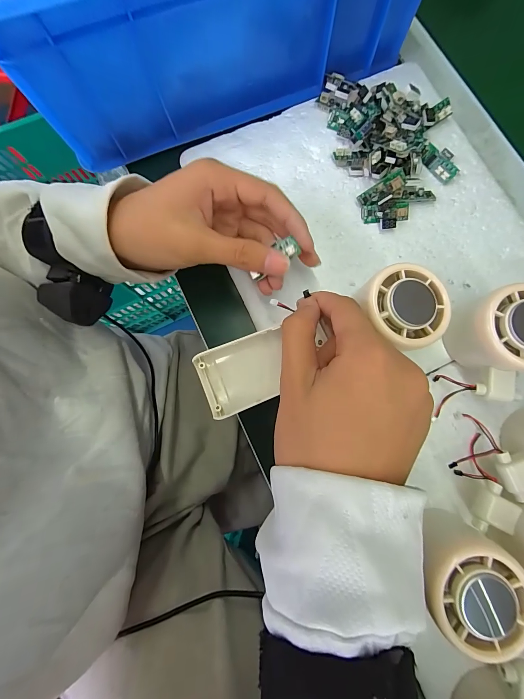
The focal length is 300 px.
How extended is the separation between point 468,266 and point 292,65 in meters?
0.240

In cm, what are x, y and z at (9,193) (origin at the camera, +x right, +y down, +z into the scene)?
(-18.3, -11.6, 22.9)

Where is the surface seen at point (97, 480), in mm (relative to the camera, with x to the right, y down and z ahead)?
(-127, 102, 255)

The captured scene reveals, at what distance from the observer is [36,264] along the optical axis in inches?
9.89

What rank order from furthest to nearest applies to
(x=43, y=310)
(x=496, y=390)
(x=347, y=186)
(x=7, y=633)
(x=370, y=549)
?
1. (x=43, y=310)
2. (x=347, y=186)
3. (x=496, y=390)
4. (x=7, y=633)
5. (x=370, y=549)

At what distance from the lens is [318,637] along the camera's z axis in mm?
115

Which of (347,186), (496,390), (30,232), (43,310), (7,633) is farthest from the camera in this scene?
(43,310)

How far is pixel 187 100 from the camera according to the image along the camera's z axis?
256 millimetres

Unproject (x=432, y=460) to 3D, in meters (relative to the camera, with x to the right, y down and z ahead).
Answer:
(0.129, 0.081, 0.225)

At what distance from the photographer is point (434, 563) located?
17.5 cm

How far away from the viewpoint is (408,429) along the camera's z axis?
14.6cm

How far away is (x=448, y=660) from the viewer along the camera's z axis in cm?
21.6

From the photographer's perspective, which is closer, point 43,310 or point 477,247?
point 477,247

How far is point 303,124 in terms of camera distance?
0.889ft

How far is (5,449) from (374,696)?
24.7 cm

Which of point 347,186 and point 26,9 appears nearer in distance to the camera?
point 26,9

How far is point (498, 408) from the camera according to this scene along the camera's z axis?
0.738 feet

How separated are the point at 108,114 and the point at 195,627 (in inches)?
15.71

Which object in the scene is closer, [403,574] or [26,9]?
[403,574]

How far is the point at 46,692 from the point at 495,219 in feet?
1.489

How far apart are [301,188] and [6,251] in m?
0.249

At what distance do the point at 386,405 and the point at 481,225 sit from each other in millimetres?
217

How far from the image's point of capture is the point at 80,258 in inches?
8.54
